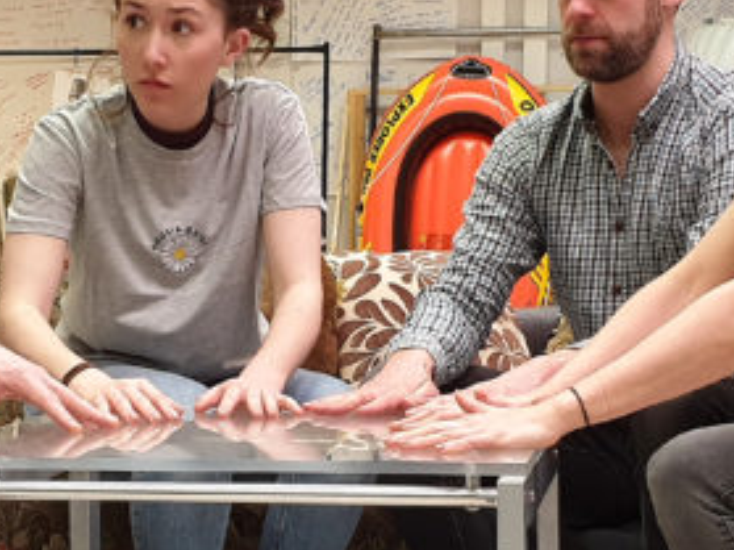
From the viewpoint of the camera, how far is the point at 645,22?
2400 mm

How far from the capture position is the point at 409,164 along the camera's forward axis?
5.94 metres

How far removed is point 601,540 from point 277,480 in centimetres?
82

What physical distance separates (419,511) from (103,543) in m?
0.43

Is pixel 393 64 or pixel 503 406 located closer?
pixel 503 406

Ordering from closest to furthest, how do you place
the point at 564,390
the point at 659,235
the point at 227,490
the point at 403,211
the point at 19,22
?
the point at 227,490
the point at 564,390
the point at 659,235
the point at 403,211
the point at 19,22

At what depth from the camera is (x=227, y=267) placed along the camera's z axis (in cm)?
241

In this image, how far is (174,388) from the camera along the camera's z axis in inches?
88.4

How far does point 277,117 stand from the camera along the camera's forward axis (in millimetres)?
2462

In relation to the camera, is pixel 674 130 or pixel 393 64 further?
pixel 393 64

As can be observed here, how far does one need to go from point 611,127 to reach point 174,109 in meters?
0.59

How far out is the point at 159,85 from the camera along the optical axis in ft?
7.69

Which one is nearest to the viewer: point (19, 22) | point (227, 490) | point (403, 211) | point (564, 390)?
point (227, 490)

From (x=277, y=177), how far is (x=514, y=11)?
444cm

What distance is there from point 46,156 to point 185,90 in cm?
21

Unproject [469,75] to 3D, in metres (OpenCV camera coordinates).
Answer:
(0.34, -0.66, 6.06)

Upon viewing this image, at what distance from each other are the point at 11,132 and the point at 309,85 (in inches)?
46.4

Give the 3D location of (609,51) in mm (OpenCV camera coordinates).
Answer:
(314, -290, 2384)

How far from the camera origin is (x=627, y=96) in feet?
7.95

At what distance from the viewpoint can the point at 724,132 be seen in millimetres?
2360

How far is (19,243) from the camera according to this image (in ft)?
7.72

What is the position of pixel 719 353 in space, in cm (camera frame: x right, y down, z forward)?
(34, 8, 175)

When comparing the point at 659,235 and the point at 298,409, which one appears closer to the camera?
the point at 298,409
